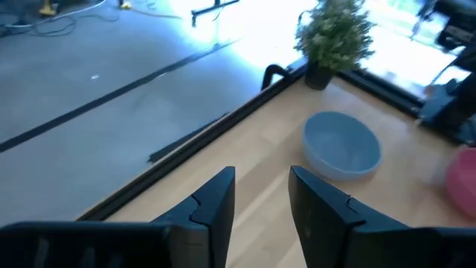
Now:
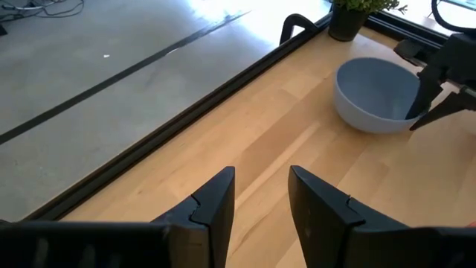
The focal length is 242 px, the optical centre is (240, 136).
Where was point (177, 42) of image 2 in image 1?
[167, 66]
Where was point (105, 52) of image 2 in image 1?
[93, 73]
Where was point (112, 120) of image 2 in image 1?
[98, 142]
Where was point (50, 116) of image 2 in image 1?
[34, 136]
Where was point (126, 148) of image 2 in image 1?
[119, 190]
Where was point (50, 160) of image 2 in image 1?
[31, 181]
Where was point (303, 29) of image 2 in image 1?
[281, 77]
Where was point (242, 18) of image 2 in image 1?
[230, 46]
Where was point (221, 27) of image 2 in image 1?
[210, 54]
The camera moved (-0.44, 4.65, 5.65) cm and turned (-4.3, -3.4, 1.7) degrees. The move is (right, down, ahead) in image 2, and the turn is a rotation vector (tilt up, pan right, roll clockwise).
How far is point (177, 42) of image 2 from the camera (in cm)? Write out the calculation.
Match in image 1: (167, 66)
Lens distortion: small
Corrected for the turn = (167, 66) rotated by (4.3, 3.4, -1.7) degrees = (179, 49)
Parallax in y = 49 - 42 = 7 px, too small to triangulate
Depth by eye: about 204.3 cm
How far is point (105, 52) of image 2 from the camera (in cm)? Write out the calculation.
Match in image 1: (93, 73)
Lens distortion: small
Corrected for the turn = (93, 73) rotated by (4.3, 3.4, -1.7) degrees = (107, 60)
Parallax in y = 60 - 52 = 8 px, too small to triangulate
Depth by eye: about 192.6 cm
